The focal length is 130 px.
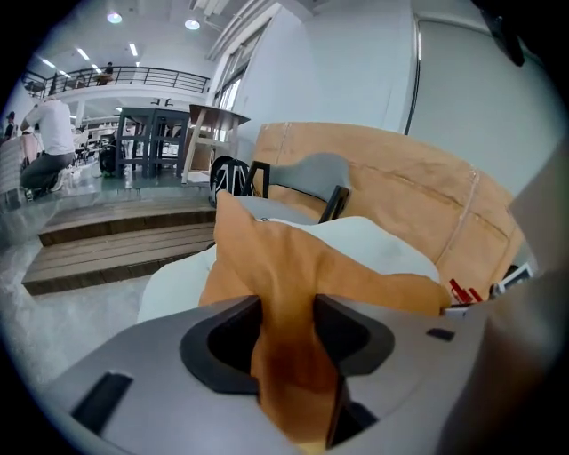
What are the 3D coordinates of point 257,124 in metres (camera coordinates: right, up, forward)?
(-0.330, 1.183, 1.308)

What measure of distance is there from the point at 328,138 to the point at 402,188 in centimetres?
52.6

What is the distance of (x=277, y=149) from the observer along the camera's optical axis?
1018mm

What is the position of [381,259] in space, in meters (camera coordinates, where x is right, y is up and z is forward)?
(0.226, -0.078, 0.272)

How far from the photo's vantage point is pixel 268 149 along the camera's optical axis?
108.8 cm

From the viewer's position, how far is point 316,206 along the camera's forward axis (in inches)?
33.11

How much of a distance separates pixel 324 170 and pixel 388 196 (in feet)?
1.18

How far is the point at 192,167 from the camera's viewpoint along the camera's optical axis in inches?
74.81

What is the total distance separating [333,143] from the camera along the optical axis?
71.7 centimetres

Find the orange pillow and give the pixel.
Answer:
[292,259]

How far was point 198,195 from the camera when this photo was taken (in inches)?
44.81

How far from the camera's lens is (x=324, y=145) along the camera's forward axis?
2.499ft

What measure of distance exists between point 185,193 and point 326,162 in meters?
1.21

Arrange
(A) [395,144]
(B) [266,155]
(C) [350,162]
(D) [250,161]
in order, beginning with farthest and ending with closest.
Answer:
(D) [250,161] → (B) [266,155] → (C) [350,162] → (A) [395,144]

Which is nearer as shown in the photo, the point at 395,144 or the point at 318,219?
the point at 395,144

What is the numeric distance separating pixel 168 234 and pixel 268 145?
1.06m

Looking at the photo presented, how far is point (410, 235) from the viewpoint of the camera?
0.51 m

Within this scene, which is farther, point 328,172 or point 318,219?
point 318,219
